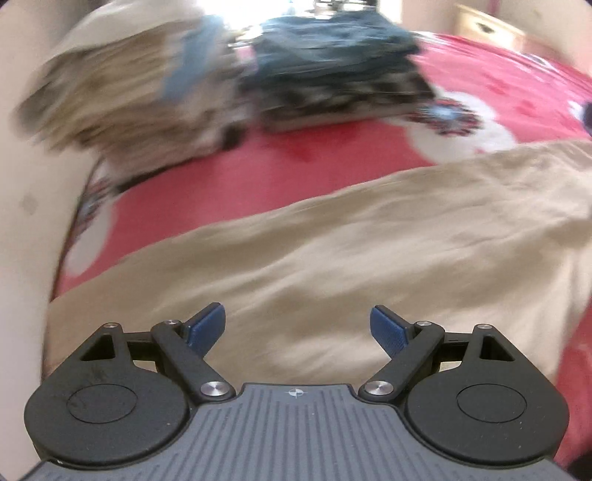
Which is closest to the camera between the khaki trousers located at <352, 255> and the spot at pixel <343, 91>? the khaki trousers located at <352, 255>
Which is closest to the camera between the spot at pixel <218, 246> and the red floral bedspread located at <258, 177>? the spot at pixel <218, 246>
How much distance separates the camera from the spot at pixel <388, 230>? 22.6 centimetres
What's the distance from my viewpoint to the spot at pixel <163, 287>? 20.2 centimetres
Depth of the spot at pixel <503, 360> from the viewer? 6.7 centimetres
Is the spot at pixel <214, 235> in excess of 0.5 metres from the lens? no
